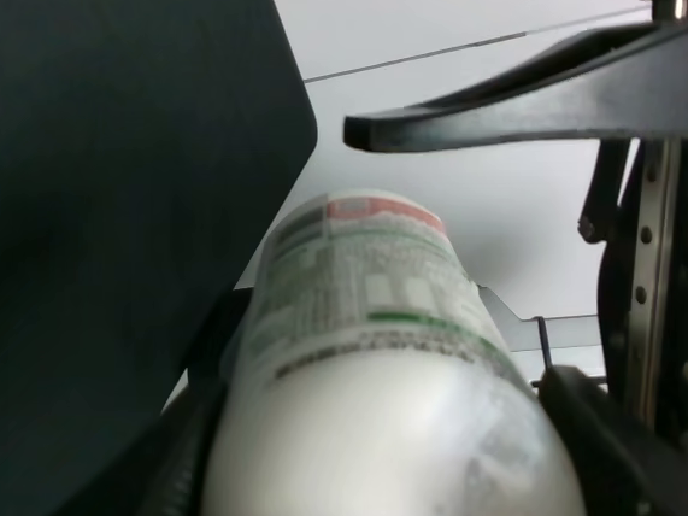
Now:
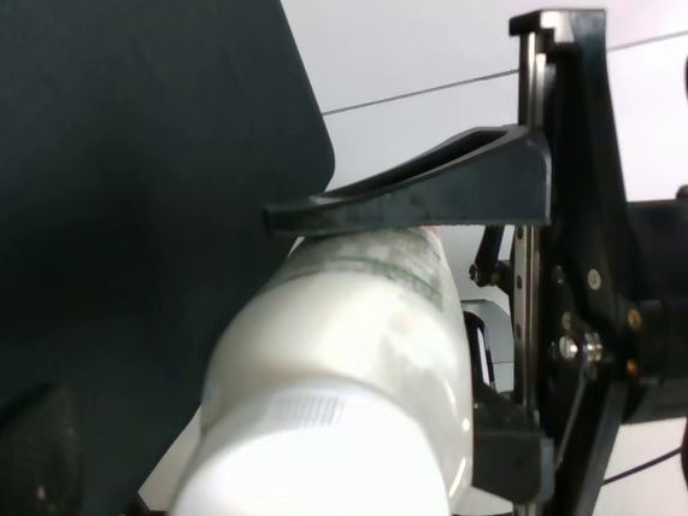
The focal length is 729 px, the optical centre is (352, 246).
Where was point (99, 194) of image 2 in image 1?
[55, 171]
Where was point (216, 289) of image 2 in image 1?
[189, 273]
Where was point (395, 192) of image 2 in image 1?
moved
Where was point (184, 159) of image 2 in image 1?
[152, 131]
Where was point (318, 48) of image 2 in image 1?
[299, 10]
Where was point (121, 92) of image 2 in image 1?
[78, 56]
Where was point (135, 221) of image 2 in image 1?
[97, 200]
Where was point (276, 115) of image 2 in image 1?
[254, 82]
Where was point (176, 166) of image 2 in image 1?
[143, 139]
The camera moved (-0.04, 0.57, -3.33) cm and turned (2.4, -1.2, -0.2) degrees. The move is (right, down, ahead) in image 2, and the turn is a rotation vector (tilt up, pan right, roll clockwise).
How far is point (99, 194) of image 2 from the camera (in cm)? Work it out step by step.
Match in image 1: (55, 171)
Lens distortion: small
Without the rotation = (55, 171) rotated by (-2.4, 1.2, 0.2) degrees = (74, 201)
Parallax in x = 74 - 99 = -25 px
Pixels from centre = 74 - 352 = -278 px
Depth = (focal length * move right - pixels from centre * move ahead) / parallax = (729 * (-0.04) - (-278) * (-3.33)) / (-25) = (-29.16 - 925.74) / (-25) = -954.9 / (-25) = 38.2 cm
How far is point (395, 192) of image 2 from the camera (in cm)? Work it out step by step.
Match in image 1: it moved, so can't triangulate
Depth by eye: about 16.9 cm
